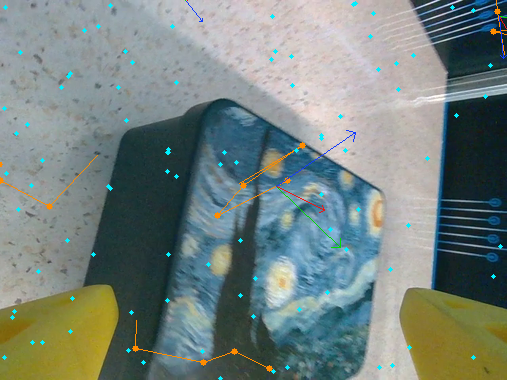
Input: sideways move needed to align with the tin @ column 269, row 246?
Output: 0.5 cm to the right
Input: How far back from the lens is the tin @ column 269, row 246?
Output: 13.5 cm
